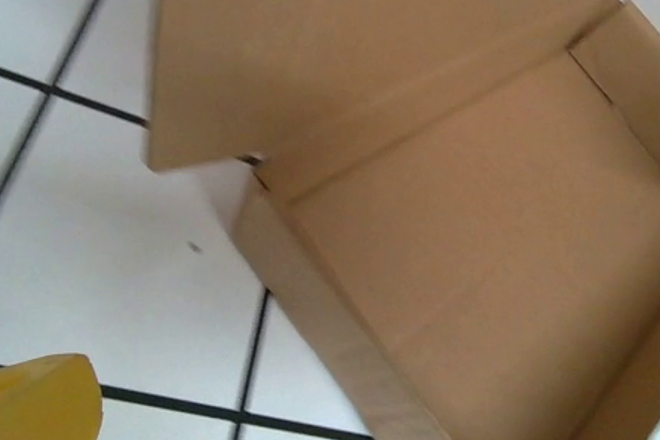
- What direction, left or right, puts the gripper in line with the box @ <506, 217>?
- Looks like right.
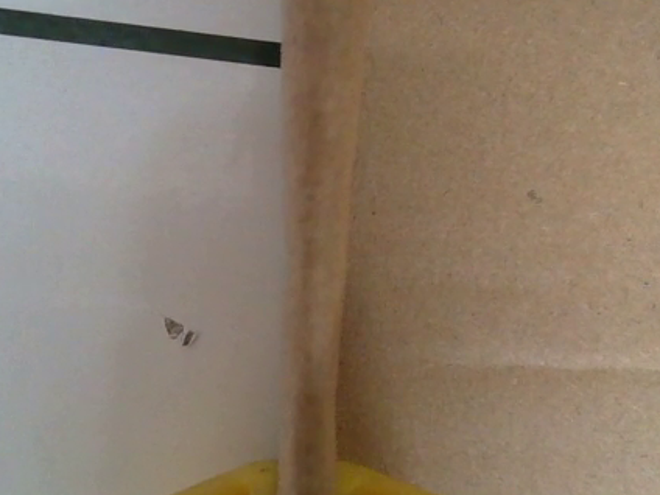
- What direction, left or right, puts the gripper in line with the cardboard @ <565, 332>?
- Looks like right.
